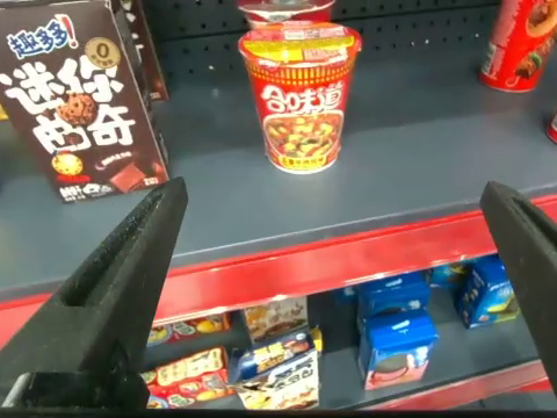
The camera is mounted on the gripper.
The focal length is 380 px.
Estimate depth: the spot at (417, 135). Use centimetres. roughly 38.1 centimetres
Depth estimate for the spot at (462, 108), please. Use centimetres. roughly 41.4 centimetres
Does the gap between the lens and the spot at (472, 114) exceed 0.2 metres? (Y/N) Y
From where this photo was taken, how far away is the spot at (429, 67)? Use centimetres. roughly 49.5 centimetres
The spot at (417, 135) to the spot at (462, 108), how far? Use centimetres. roughly 8.0 centimetres
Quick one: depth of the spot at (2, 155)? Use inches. roughly 15.3 inches
